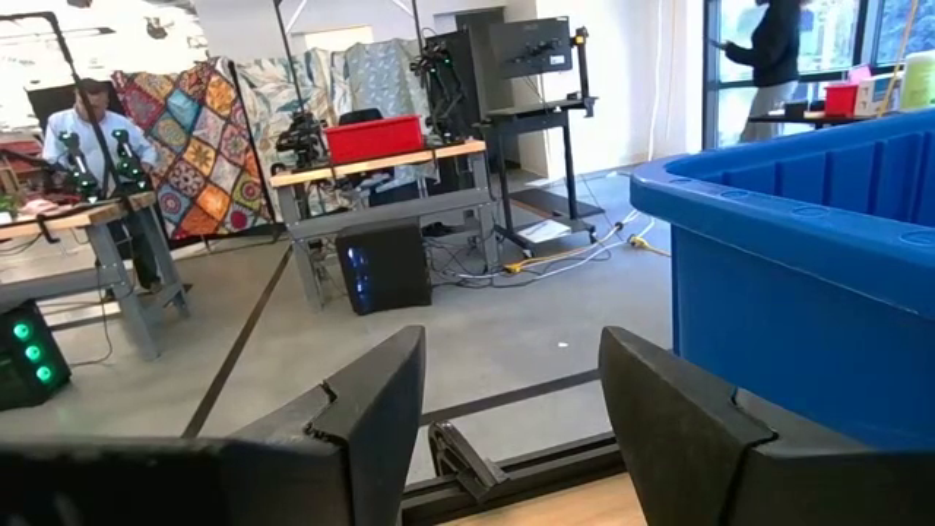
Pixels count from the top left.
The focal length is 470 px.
Query: To reach the red box near (x=374, y=139), does the bin near (x=849, y=181) need to go left or right, judging by the image?
Result: Left.
Query: With fingers that open to 8cm, is the red box near (x=374, y=139) too wide for the gripper to close around it? (yes/no)
Result: Yes.
Query: quick depth q: does the bin near (x=849, y=181) need to go farther from the cam or closer to the cam to get to the red box near (x=374, y=139)?
Result: Farther.
